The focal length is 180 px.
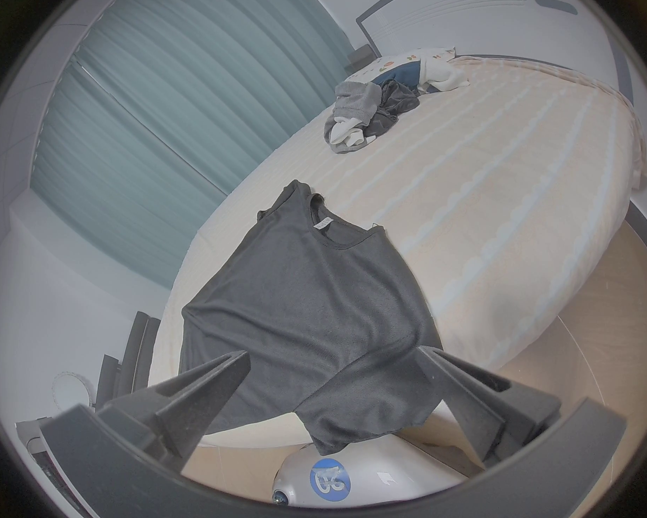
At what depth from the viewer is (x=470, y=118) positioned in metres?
0.243

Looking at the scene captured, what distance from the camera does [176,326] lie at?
56.4 cm

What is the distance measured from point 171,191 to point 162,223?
383 mm

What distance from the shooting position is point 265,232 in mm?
441

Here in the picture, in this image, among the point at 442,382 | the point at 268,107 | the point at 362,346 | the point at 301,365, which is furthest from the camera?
the point at 268,107

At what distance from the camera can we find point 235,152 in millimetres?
1289

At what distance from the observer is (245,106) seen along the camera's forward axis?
108.5 centimetres

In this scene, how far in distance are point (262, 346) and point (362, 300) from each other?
16.9cm

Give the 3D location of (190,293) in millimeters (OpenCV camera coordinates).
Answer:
(-537, 138, 631)

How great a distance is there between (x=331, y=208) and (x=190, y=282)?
74.1 centimetres

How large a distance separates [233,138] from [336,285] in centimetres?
158.5

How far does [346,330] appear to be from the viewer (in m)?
0.188

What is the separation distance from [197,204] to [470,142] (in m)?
1.923

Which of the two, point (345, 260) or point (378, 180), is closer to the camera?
point (345, 260)

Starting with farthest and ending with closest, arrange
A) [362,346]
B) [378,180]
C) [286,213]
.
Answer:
[286,213] > [378,180] > [362,346]

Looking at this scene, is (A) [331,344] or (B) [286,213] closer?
(A) [331,344]

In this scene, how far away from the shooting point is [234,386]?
0.235 feet

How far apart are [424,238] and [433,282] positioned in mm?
58

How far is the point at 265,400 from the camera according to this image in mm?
195

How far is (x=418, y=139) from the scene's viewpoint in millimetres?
300

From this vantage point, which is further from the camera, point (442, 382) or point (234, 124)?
point (234, 124)

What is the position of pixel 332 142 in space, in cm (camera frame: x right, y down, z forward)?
(2.3, -30.3, 42.6)

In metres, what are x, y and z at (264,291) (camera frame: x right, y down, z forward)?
(-0.108, 0.059, 0.324)
